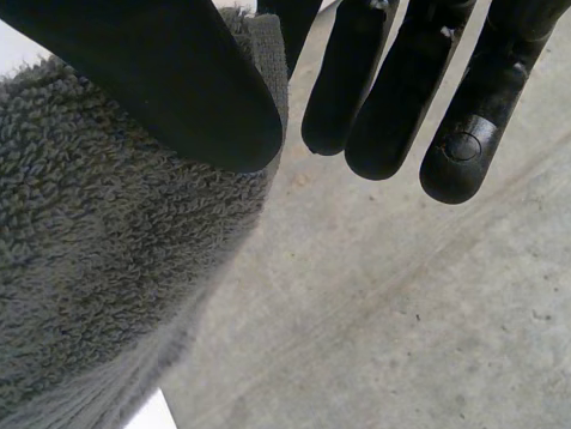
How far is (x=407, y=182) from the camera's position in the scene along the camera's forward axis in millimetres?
820

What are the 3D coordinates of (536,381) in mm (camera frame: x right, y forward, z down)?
(349, 647, 232)

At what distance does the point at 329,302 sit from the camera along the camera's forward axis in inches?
31.15

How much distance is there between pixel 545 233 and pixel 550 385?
0.220 metres

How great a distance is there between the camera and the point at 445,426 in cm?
66.8

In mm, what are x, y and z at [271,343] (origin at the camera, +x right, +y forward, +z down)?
(-23, 801, 214)

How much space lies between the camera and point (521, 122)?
2.557 ft

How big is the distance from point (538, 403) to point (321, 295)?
0.350m

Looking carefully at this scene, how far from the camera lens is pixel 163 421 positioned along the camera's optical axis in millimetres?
780

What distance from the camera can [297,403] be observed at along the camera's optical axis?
751 millimetres

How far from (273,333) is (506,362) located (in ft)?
1.193

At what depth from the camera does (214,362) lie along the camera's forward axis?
2.703ft

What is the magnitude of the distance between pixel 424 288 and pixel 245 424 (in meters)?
0.357

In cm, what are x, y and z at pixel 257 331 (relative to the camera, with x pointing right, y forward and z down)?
(-4.6, 81.7, 19.8)

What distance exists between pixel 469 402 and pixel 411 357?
9.9cm

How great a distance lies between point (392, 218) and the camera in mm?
805

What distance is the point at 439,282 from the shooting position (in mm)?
741

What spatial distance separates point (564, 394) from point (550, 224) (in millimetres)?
244
